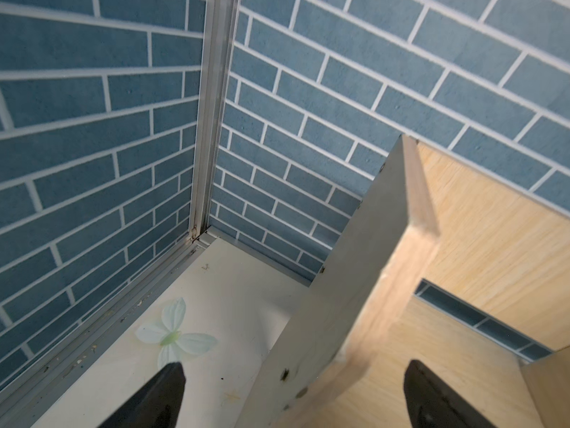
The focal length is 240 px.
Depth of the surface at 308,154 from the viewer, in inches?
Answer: 17.0 inches
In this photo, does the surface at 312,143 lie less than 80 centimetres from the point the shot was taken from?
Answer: yes
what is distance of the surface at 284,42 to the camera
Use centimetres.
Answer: 36.9 centimetres
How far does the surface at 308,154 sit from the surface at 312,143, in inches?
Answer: 0.9 inches
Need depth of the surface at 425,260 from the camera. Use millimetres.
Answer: 70 millimetres
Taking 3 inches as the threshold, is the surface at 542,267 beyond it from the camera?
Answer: yes
